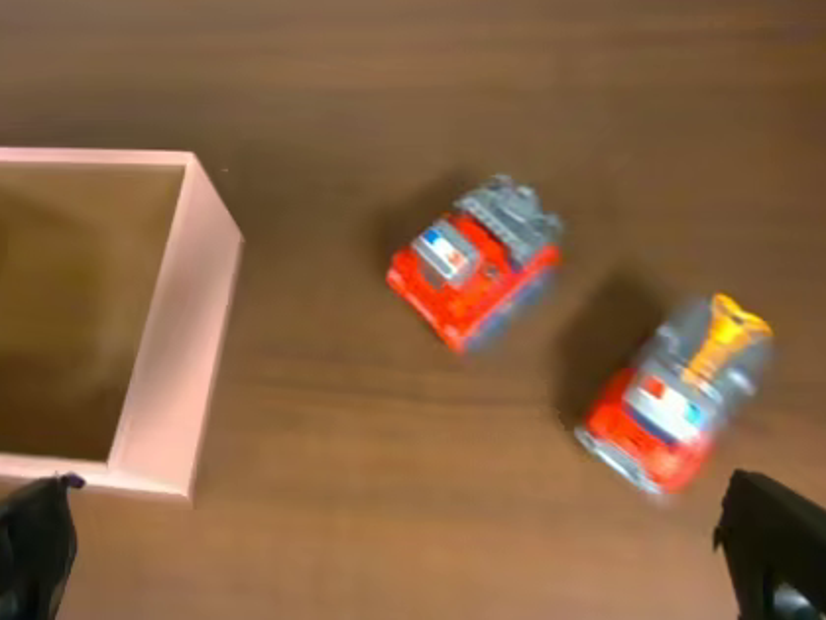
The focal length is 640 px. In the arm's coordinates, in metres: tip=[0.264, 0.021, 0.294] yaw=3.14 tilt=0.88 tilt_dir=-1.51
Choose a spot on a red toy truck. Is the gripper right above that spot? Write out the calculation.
Red toy truck: at (474, 268)
Spot straight below the gripper: (423, 570)
Gap right in the picture ≈ 0.036 m
Gap up in the picture ≈ 0.158 m
Picture right, in the arm's axes = (cos(yaw), sin(yaw)) = (cos(3.14), sin(3.14)) = (-1.000, 0.002)
Picture up, in the arm's axes = (-sin(yaw), cos(yaw)) = (-0.002, -1.000)
Move = gap right × picture right + gap up × picture up = 0.036 × (-1.000, 0.002) + 0.158 × (-0.002, -1.000) = (-0.036, -0.158) m
New position = tip + move = (0.264, 0.021) + (-0.036, -0.158) = (0.228, -0.137) m
Distance to move = √((-0.036)² + (-0.158)²) = 0.162 m
Lined up (within 0.02 m)? 0.162 ≥ 0.02, so no
